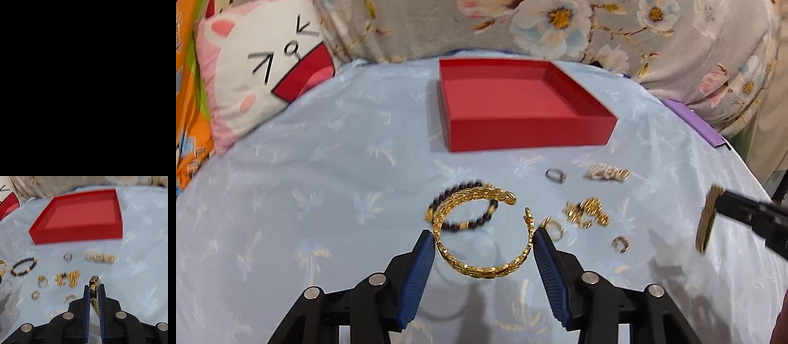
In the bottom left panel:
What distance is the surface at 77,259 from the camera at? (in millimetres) About 292 mm.
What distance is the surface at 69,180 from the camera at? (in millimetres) About 572 mm.
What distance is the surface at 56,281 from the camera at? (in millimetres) About 257 mm.
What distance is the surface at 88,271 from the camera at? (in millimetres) About 263 mm.
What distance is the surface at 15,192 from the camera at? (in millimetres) About 608 mm.
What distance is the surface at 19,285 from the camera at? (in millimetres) About 266 mm.
